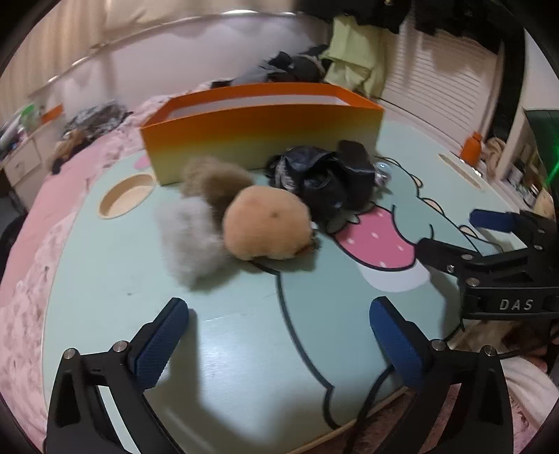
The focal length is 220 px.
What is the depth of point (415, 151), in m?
0.262
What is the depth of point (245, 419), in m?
0.078
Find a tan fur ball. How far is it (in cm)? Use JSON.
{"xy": [266, 221], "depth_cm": 12.1}
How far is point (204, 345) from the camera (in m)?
0.103
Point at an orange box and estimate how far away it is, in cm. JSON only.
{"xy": [243, 125], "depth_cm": 16.5}
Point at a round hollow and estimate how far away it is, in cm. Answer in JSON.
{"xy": [126, 194], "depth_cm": 20.2}
